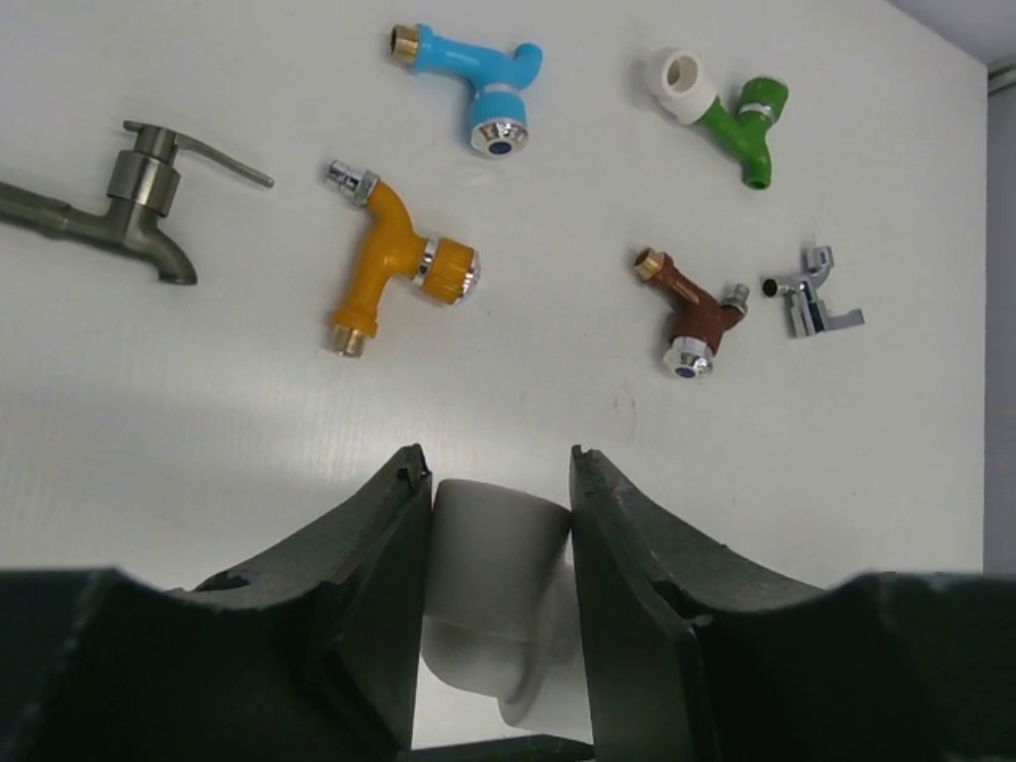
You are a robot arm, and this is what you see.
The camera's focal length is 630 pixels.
Question: Taking the brown faucet @ (704, 318) as the fixed target, in which direction, right or left, must the blue faucet @ (499, 78) travel within the frame?
A. left B. right
Answer: B

Question: The short white pipe fitting @ (678, 80) doesn't move. Which way, right or left, does the blue faucet @ (499, 78) need to travel in the image to reach it?
A. left B. right
Answer: B

Question: In comparison with the brown faucet @ (704, 318), is the orange faucet @ (442, 265) positioned left or right in the photo?
A. left B. right
Answer: A

Question: Choose up or down. In the frame, which way is the short white pipe fitting @ (678, 80) from the brown faucet @ (704, 318)?
A. down B. up
Answer: B

